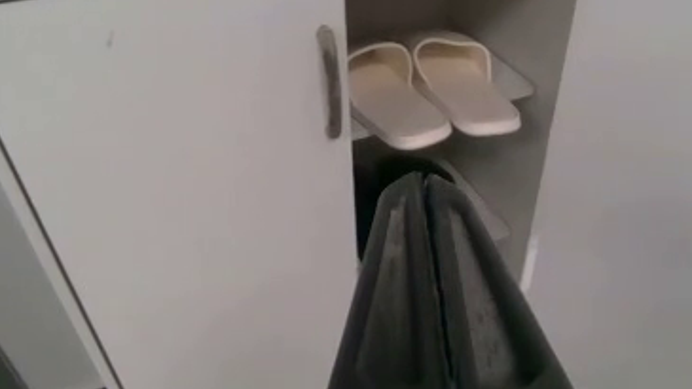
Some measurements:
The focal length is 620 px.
<question>Of point 383,129 and point 133,86, which has the smaller depth? Tell me briefly.</question>
<answer>Should be point 133,86.</answer>
<question>Give me the depth of point 673,234. Tell me briefly.</question>
<answer>About 29 inches.</answer>
<question>When you look at this picture and think about how far things are from the camera, which would you say is nearer, point 675,38 or point 560,268? Tell me briefly.</question>
<answer>Point 675,38 is nearer.</answer>
<question>need distance point 340,129 to point 383,129
Tell me briefly.</question>
<answer>Looks like 4 inches.</answer>
<question>How far away from the viewer does point 340,129 sit? Tell me briefly.</question>
<answer>Somewhere near 23 inches.</answer>
